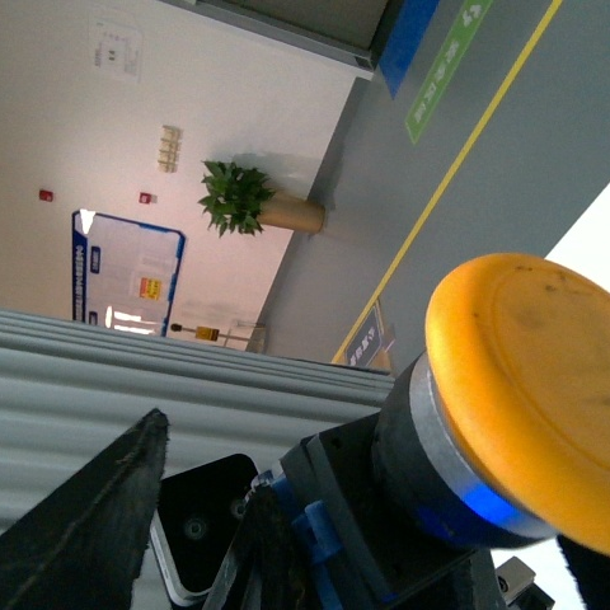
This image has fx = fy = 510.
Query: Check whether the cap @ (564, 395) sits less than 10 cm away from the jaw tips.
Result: yes
